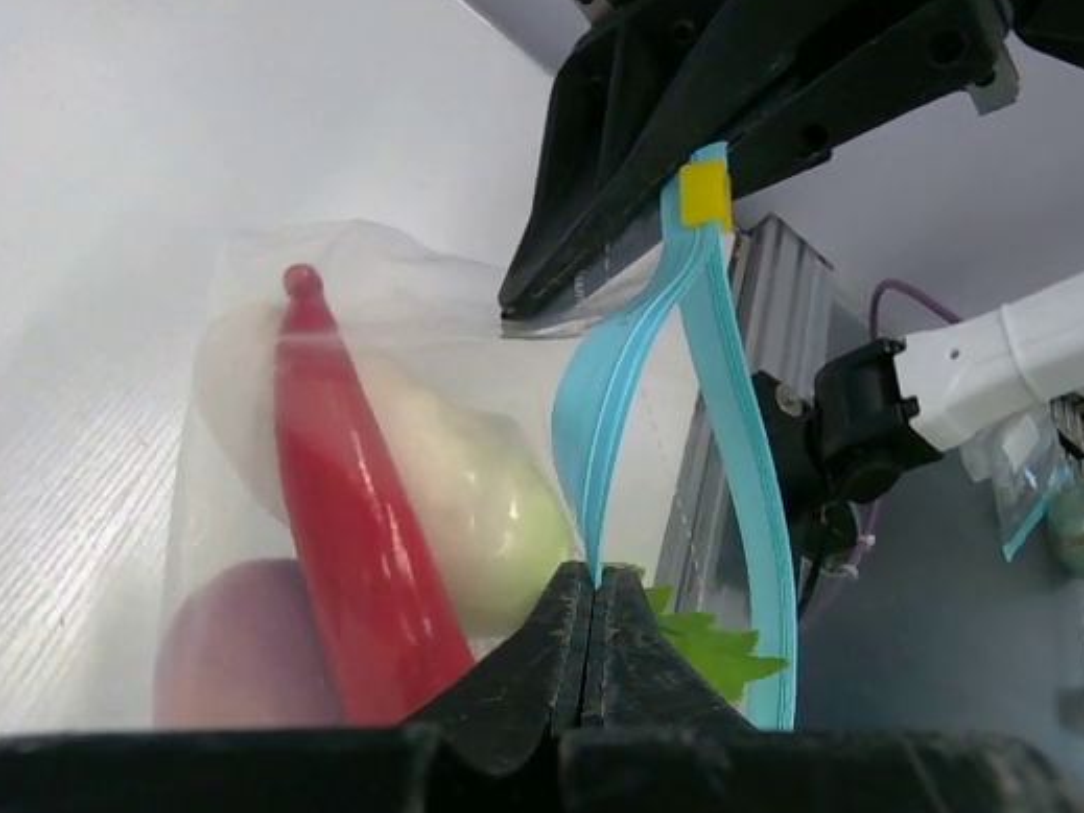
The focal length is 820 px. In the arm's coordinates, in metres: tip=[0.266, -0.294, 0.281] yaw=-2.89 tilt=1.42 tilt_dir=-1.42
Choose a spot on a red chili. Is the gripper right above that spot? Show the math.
Red chili: pixel (376, 588)
Going straight down, the gripper lands at: (258, 781)
Gap right in the picture: about -0.021 m (measured parallel to the ground, though from here the point appears right of the landing spot)
Gap up in the picture: about 0.016 m
Picture right, in the arm's axes = (cos(yaw), sin(yaw)) = (cos(-2.89), sin(-2.89)) = (-0.969, -0.249)
Picture up, in the arm's axes = (-sin(yaw), cos(yaw)) = (0.249, -0.969)
Move = gap right * picture right + gap up * picture up = -0.021 * (-0.969, -0.249) + 0.016 * (0.249, -0.969) = (0.024, -0.010) m
Goal = tip + move = (0.266, -0.294) + (0.024, -0.010) = (0.290, -0.304) m
Length of the move = sqrt(0.024^2 + (-0.010)^2) = 0.026 m
Lined up (within 0.02 m)? 0.026 >= 0.02, so no
